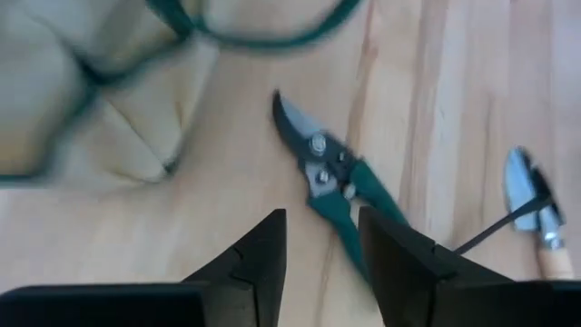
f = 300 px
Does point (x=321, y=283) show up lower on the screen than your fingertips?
Yes.

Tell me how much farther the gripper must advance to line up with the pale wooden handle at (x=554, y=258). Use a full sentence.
The pale wooden handle at (x=554, y=258) lies ahead of the gripper tips, along the gripper axis, by 8.6 cm.

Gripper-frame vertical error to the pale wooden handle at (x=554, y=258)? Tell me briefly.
It's 8.4 cm down.

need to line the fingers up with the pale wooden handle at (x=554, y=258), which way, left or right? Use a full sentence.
The lateral correction needed for the pale wooden handle at (x=554, y=258) is to the right.

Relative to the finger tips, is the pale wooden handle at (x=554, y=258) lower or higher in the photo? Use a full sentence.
In the photo, the pale wooden handle at (x=554, y=258) appears lower than the finger tips.

